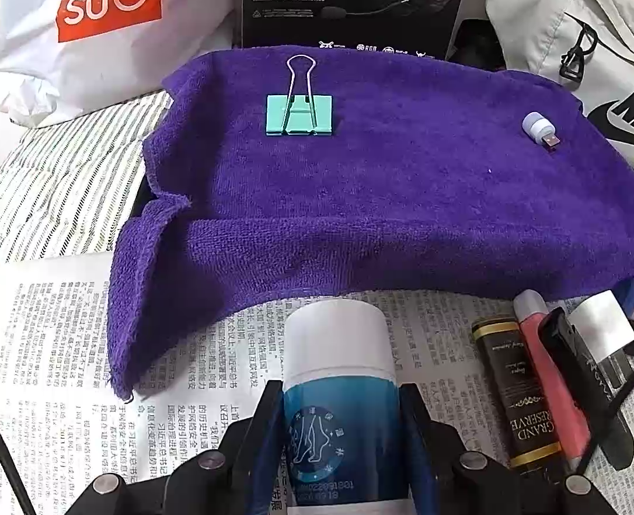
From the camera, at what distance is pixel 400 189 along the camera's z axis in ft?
0.631

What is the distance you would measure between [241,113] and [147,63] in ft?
0.365

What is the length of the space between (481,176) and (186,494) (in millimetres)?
225

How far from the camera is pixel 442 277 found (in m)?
0.145

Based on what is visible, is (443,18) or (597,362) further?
(443,18)

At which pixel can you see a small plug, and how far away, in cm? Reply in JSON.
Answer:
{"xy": [541, 128], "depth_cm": 24.1}

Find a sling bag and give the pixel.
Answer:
(627, 83)

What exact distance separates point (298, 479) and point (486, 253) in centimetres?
10.9

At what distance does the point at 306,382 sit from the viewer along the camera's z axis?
9.4cm

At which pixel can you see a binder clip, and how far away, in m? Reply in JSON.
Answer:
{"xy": [299, 112], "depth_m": 0.217}

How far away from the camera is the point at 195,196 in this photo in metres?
0.167

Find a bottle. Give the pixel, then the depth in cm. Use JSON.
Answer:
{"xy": [344, 422], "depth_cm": 8.6}

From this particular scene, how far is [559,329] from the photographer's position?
112mm

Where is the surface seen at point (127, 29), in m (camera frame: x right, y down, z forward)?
(-0.146, -0.179, 0.206)

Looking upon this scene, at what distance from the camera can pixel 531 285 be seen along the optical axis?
5.73 inches

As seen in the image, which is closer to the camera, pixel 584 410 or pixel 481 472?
pixel 481 472

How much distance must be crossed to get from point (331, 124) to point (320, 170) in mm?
55

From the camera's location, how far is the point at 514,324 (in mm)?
137

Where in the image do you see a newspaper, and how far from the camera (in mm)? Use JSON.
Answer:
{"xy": [73, 364], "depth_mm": 121}

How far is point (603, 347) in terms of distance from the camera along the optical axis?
0.120 meters

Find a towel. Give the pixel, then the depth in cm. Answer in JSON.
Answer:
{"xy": [394, 188], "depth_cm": 19.2}

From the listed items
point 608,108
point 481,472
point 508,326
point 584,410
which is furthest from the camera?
point 608,108

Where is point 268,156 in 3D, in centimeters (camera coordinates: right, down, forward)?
(-2.9, -6.0, 20.5)
